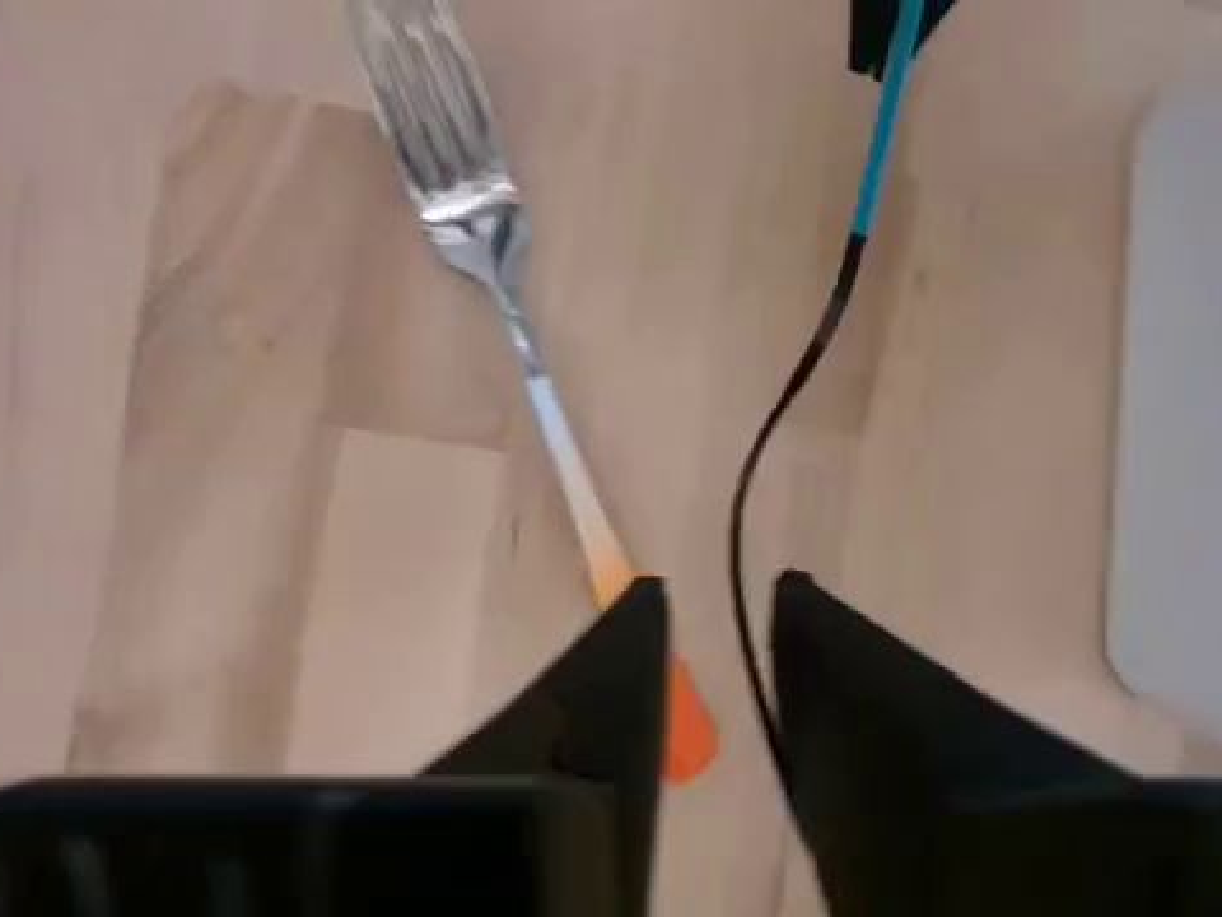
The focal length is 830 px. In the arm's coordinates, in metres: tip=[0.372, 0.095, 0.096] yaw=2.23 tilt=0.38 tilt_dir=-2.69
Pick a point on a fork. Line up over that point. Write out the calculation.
Fork: at (431, 100)
Where the gripper would land: (657, 542)
Gap right in the image ~ -0.058 m
Gap up in the image ~ 0.111 m
Image right, in the arm's axes = (cos(yaw), sin(yaw)) = (cos(2.23), sin(2.23)) = (-0.612, 0.790)
Image up, in the arm's axes = (-sin(yaw), cos(yaw)) = (-0.790, -0.612)
Move = gap right * image right + gap up * image up = -0.058 * (-0.612, 0.790) + 0.111 * (-0.790, -0.612) = (-0.052, -0.114) m
Goal = tip + move = (0.372, 0.095) + (-0.052, -0.114) = (0.320, -0.019) m
Distance to move = sqrt((-0.052)**2 + (-0.114)**2) = 0.125 m
Lined up before moving (within 0.02 m)? 0.125 >= 0.02, so no
